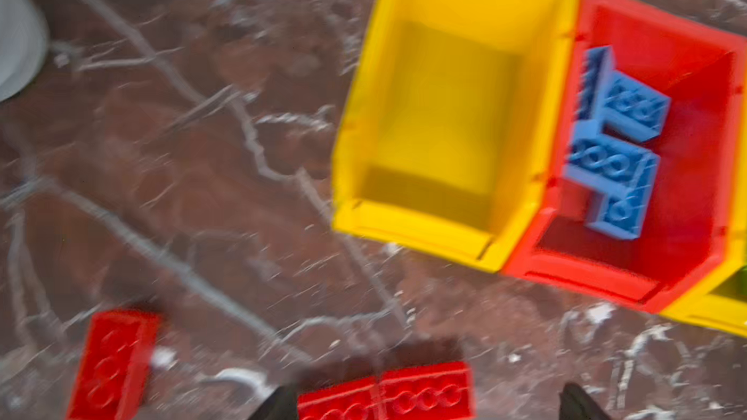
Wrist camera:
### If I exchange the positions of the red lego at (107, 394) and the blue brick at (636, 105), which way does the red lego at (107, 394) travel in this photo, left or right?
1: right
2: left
1: right

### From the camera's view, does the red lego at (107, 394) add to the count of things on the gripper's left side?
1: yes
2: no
1: yes

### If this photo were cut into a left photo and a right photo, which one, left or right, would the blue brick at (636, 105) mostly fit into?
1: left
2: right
2: right

